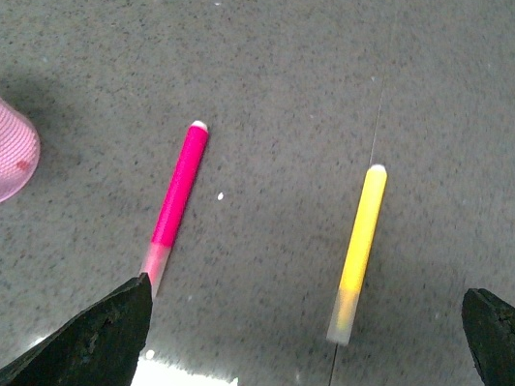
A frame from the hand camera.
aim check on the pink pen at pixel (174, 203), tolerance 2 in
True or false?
false
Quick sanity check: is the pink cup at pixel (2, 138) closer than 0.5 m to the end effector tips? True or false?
true
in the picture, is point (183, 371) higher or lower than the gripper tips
lower
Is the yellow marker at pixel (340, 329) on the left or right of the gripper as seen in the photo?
right
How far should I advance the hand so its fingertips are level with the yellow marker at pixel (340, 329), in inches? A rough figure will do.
4 in
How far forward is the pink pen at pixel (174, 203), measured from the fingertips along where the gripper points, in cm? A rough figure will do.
16 cm
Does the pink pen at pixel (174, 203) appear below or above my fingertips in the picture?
above
